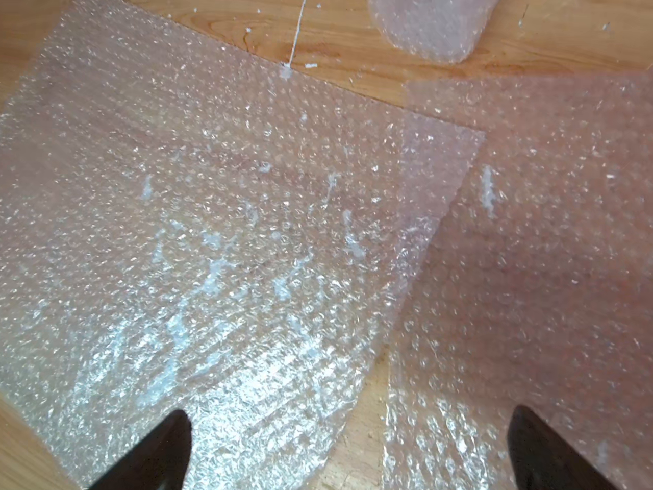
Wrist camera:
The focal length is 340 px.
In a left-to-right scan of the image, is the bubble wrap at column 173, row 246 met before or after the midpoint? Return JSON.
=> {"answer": "before"}
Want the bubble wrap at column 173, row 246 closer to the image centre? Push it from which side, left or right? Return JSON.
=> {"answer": "left"}
